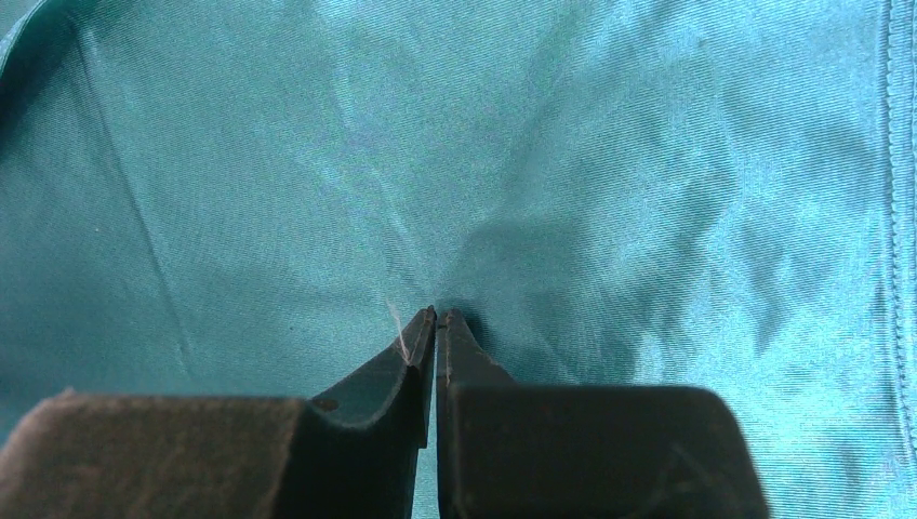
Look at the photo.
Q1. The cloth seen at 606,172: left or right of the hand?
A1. right

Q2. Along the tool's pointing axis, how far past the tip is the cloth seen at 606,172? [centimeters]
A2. 1.7cm

